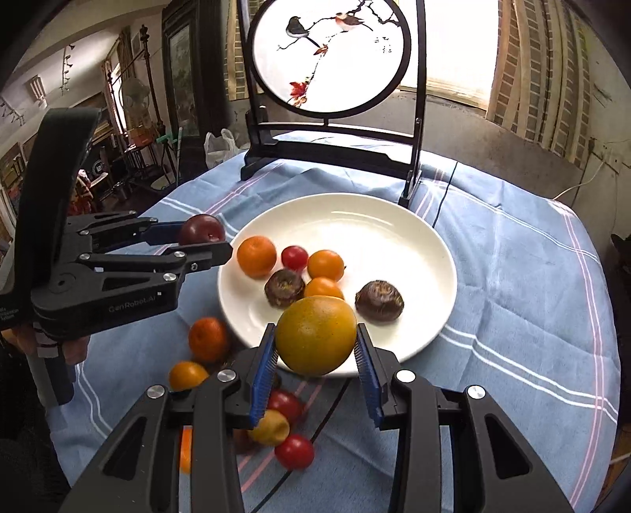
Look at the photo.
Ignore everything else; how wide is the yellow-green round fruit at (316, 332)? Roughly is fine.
4 centimeters
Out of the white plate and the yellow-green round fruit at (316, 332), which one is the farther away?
the white plate
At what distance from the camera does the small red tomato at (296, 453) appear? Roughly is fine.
13 centimeters
